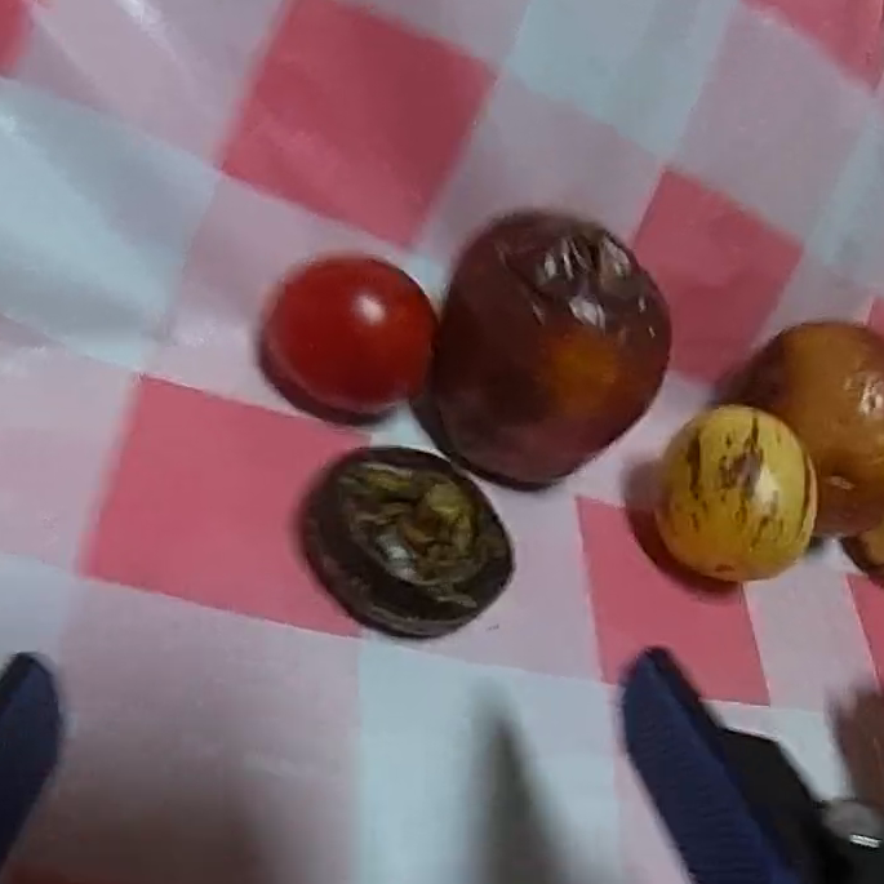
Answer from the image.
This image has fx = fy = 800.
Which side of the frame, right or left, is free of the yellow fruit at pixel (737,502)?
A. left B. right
A. left
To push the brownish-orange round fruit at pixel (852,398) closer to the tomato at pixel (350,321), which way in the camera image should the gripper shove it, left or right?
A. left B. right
A. left
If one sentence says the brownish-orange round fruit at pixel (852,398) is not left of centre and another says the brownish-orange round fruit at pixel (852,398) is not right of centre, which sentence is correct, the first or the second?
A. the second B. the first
B. the first
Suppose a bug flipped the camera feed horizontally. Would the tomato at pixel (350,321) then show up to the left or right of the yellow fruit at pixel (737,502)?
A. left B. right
B. right
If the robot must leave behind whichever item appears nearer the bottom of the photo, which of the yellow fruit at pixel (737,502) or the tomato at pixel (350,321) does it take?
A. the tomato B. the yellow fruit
A. the tomato
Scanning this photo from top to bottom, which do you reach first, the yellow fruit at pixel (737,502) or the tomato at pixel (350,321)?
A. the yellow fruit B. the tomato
B. the tomato
